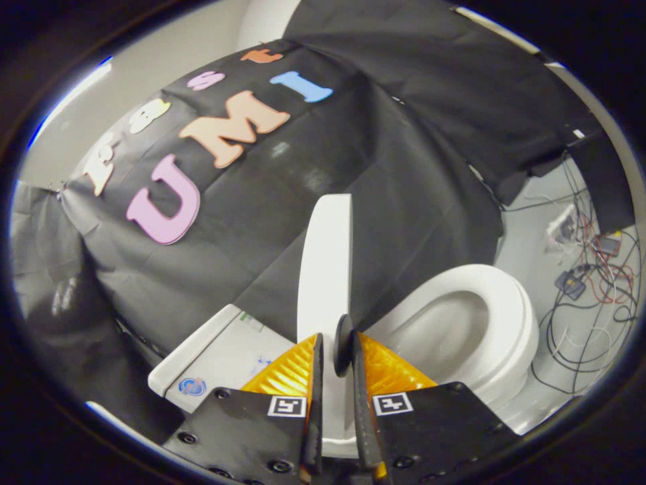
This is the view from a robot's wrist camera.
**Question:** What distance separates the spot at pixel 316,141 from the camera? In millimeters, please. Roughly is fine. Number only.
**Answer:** 709

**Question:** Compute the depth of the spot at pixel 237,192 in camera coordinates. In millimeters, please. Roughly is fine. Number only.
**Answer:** 656

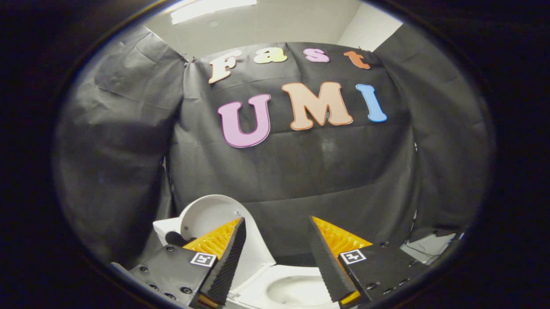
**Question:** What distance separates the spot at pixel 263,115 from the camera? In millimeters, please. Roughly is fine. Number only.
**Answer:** 718

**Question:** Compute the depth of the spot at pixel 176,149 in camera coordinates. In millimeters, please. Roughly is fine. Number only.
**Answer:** 727

